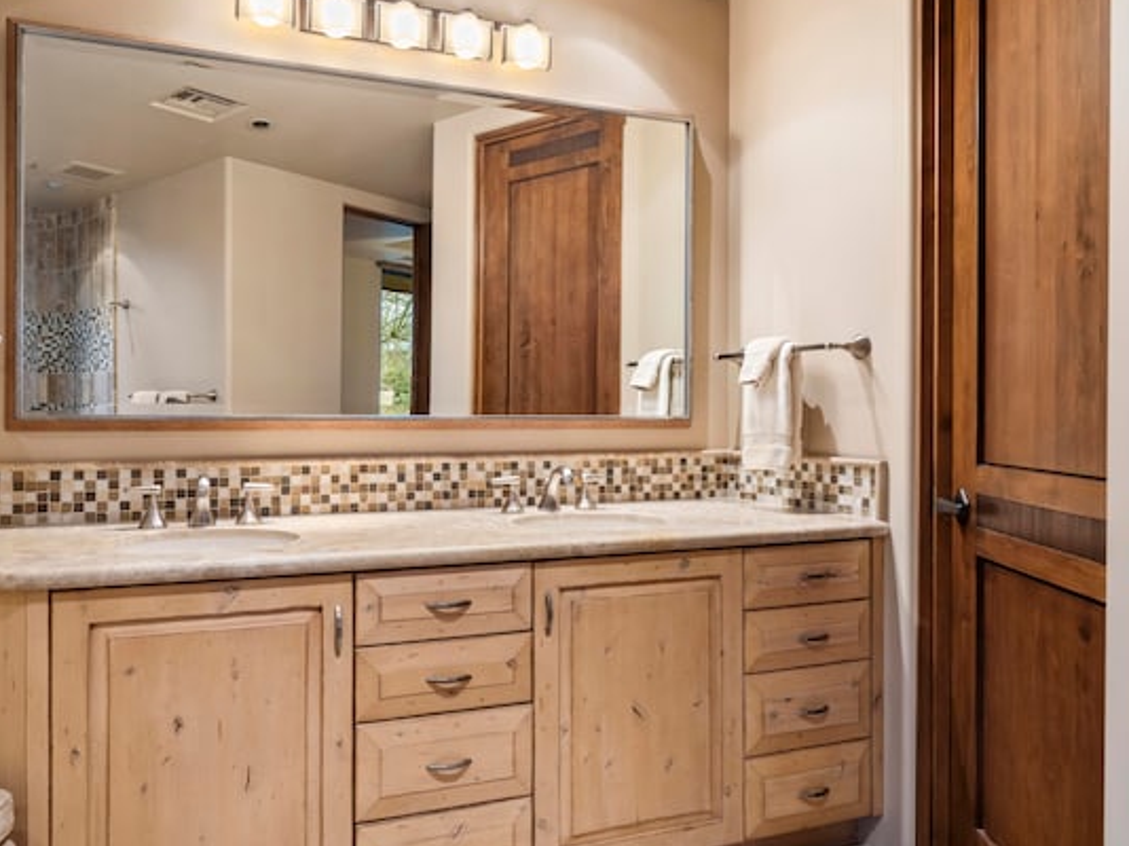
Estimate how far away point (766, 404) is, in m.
2.23
